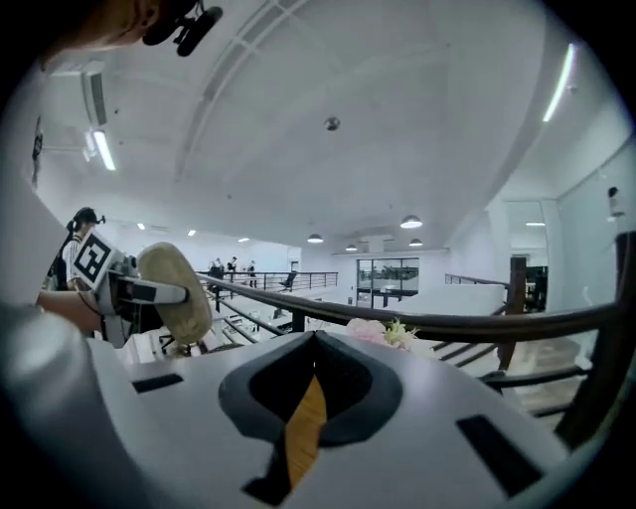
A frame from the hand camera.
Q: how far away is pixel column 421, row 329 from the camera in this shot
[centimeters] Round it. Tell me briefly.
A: The camera sees pixel column 421, row 329 at a depth of 37 cm.
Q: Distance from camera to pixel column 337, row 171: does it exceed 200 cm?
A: yes
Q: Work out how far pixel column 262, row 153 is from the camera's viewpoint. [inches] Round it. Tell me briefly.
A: Seen from the camera, pixel column 262, row 153 lies at a depth of 103 in.
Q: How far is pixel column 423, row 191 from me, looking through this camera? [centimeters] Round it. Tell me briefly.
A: Pixel column 423, row 191 sits 342 cm from the camera.
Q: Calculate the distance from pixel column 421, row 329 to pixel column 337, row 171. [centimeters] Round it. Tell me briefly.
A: distance from pixel column 421, row 329 to pixel column 337, row 171 is roughly 356 cm
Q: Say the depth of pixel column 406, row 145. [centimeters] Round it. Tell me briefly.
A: Pixel column 406, row 145 appears at a camera distance of 225 cm.
